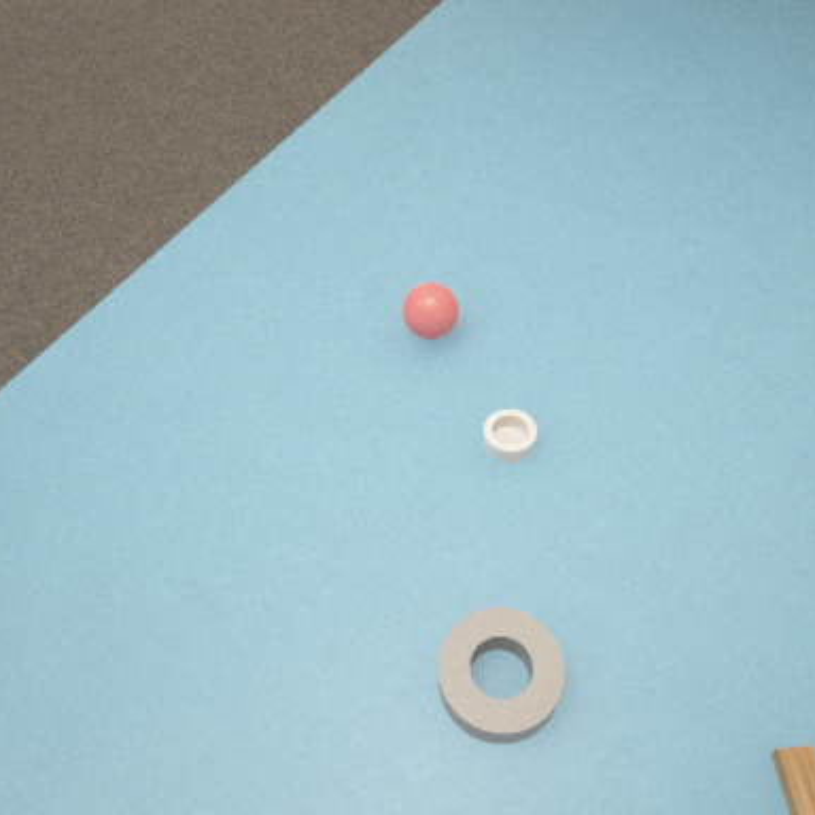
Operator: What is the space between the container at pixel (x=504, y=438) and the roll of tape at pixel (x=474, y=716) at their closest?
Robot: 10 cm
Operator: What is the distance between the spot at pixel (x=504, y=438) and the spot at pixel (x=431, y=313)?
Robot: 10 cm
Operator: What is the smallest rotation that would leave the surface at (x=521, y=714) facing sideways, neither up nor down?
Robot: 90°
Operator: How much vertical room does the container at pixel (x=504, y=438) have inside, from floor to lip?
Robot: 1 cm
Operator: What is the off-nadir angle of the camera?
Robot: 38°
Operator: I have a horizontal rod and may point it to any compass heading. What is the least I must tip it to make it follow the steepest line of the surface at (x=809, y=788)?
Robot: 0°
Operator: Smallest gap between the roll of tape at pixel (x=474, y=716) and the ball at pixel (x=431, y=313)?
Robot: 20 cm
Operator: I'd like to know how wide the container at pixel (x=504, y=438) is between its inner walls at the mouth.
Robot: 2 cm
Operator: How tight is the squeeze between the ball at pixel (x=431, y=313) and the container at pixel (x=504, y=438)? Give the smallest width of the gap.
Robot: 8 cm
